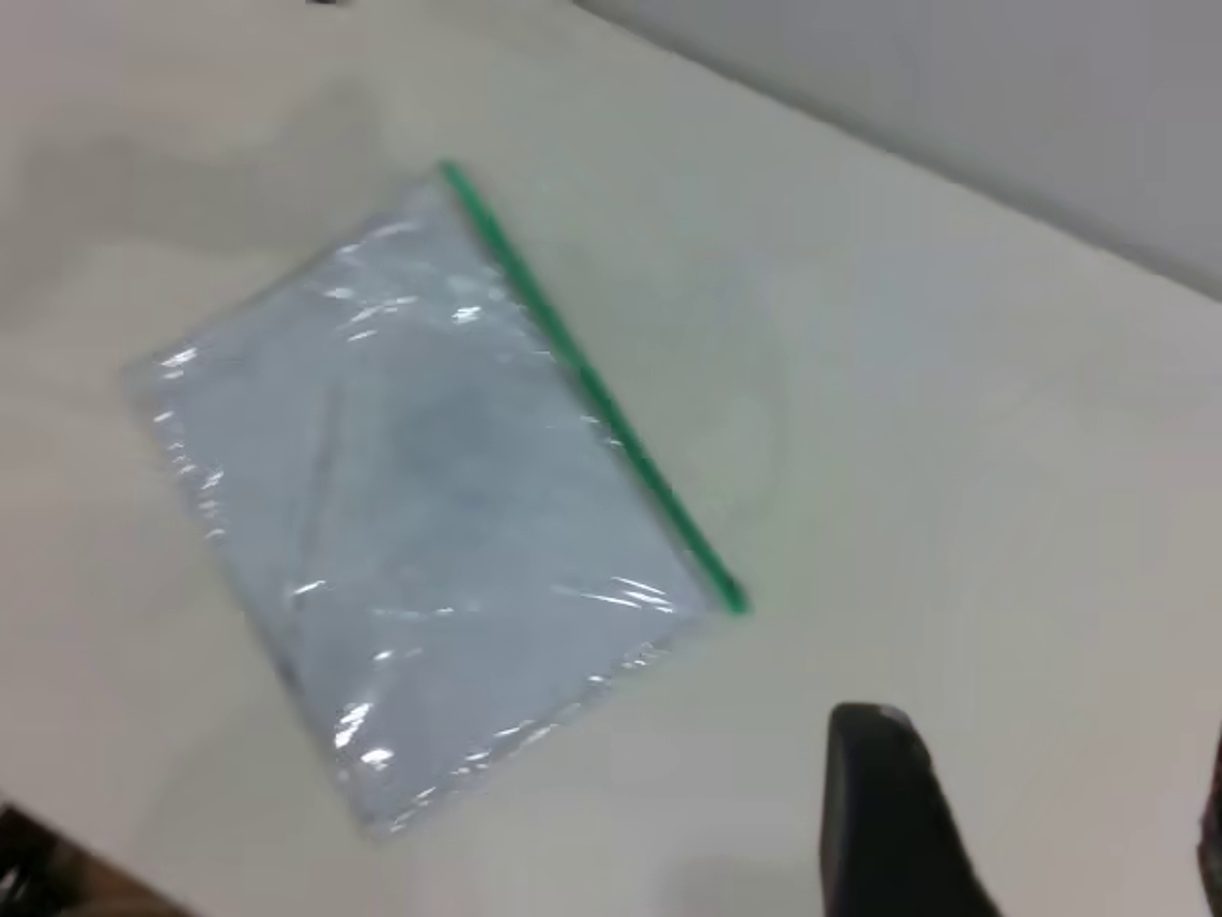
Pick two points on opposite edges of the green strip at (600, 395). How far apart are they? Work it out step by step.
True span ≈ 32.2 cm
Endpoints: (445, 162), (744, 612)
Apparent span = √((744 − 445)² + (612 − 162)²) = 540 px
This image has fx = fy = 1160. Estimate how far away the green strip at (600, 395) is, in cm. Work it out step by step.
Distance from the camera = focal length × true span ÷ apparent span = 1160 × 32.2 ÷ 540 = 69.2 cm
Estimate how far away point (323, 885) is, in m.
0.600
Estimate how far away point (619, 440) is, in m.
0.658
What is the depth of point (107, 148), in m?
0.711
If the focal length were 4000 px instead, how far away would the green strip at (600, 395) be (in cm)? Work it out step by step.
Distance from the camera = focal length × true span ÷ apparent span = 4000 × 32.2 ÷ 540 = 238.5 cm
